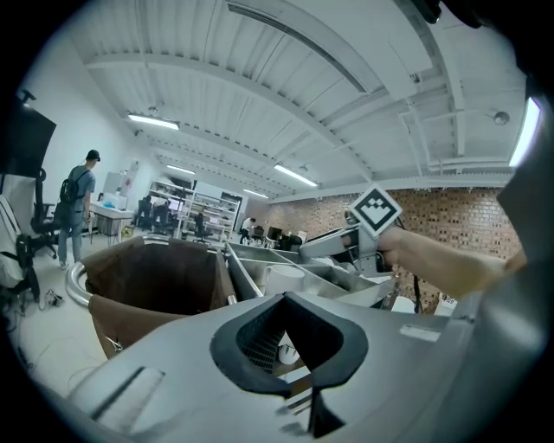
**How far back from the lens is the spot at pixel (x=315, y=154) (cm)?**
About 238.6 centimeters.

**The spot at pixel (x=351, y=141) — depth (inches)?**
69.0 inches, roughly.

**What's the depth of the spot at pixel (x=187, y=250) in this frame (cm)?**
The spot at pixel (x=187, y=250) sits about 42.2 centimeters away.

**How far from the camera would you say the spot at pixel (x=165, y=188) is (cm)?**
Somewhere near 355.5 centimeters.

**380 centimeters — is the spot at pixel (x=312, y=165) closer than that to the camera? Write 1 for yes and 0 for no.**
1

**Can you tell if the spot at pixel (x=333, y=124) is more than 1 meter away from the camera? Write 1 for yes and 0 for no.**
1

